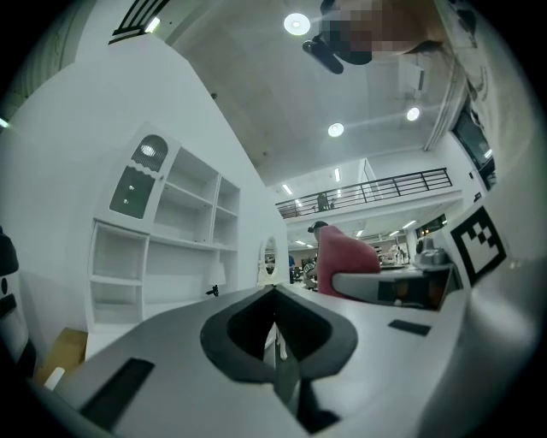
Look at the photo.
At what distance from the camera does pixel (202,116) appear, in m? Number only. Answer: 1.192
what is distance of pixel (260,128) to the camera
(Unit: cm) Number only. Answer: 378.5
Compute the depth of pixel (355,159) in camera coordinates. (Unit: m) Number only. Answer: 3.729
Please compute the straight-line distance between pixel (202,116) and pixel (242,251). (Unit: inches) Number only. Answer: 67.3
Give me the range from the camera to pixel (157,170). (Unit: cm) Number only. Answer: 55.2
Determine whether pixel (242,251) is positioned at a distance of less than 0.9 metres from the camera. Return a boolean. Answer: false
